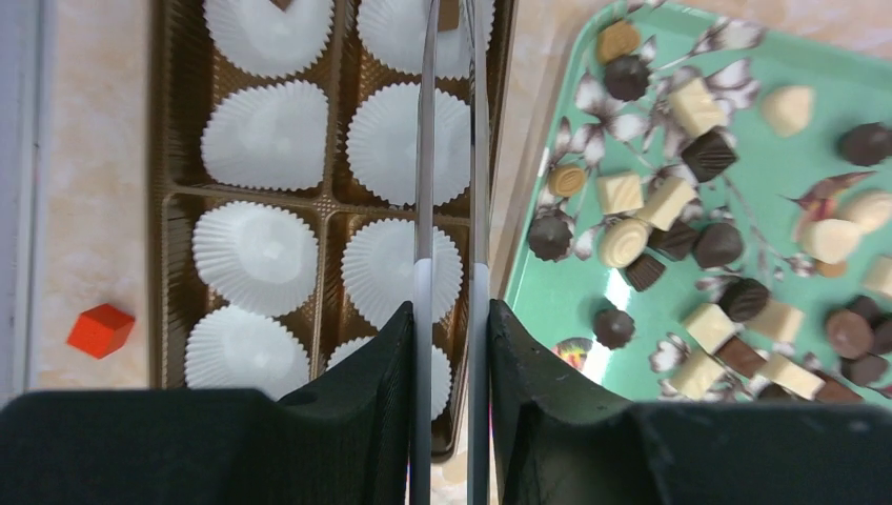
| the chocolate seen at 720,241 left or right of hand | right |
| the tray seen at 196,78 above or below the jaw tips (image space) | above |
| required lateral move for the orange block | left |
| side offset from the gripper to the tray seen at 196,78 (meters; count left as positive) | 0.158 |
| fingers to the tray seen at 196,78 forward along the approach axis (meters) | 0.177 |
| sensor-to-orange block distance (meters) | 0.306 |
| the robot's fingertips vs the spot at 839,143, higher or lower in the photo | lower |
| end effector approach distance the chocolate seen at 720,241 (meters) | 0.123 |
